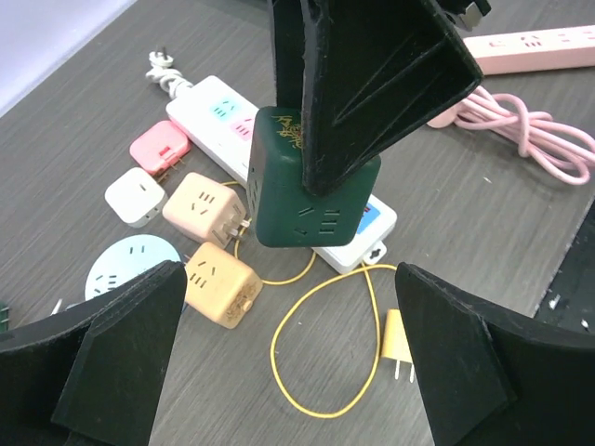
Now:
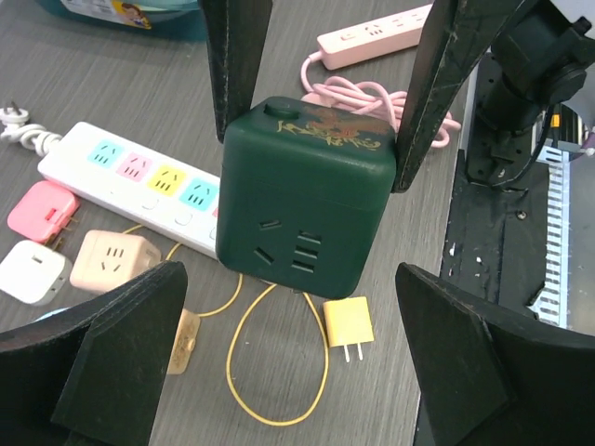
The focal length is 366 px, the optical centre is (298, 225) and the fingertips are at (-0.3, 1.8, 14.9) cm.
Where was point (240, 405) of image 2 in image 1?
[275, 380]
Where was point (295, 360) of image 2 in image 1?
[341, 356]
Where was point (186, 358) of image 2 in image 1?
[239, 316]
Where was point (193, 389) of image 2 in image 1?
[237, 348]
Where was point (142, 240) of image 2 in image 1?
[233, 194]
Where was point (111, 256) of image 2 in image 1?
[202, 200]
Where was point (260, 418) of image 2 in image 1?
[291, 399]
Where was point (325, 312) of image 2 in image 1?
[387, 321]
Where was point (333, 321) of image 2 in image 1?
[391, 332]
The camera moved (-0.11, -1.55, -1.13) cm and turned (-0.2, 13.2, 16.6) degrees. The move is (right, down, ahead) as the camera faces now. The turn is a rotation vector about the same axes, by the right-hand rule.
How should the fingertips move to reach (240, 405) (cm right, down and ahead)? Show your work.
In image 1: (275, 380)
Lens distortion: small, but the parallax is too slight for a reliable depth
Estimated depth ≈ 34.0 cm
Right of the camera ≈ -5.4 cm
Down from the camera ≈ 16.9 cm
Offset = (right, down, depth) − fingertips = (-5.4, 16.9, 34.0) − (-0.3, 1.8, 14.9) = (-5.1, 15.1, 19.1) cm
Between the fingers? no
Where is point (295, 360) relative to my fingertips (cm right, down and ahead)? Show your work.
In image 1: (341, 356)
Lens distortion: small
Corrected for the turn = (341, 356) rotated by (0.2, -13.2, -16.6) degrees = (293, 348)
Parallax in y = 348 − 360 = -12 px
Pixels from centre = 348 − 225 = 123 px
Depth = (focal length × move down − pixels from centre × move ahead) / parallax = (366 × (-1.55) − 123 × (-1.13)) / (-12) = (-567.3 − (-138.99)) / (-12) = -428.31 / (-12) = 35.7 cm
Right of the camera = (x − centre x) × depth / focal length = (295 − 298) × 35.7 / 366 = -0.3 cm
Down from the camera = (y − centre y) × depth / focal length = (360 − 225) × 35.7 / 366 = 13.2 cm
Offset = (right, down, depth) − fingertips = (-0.3, 13.2, 35.7) − (-0.3, 1.8, 14.9) = (0.0, 11.4, 20.8) cm
Between the fingers? no
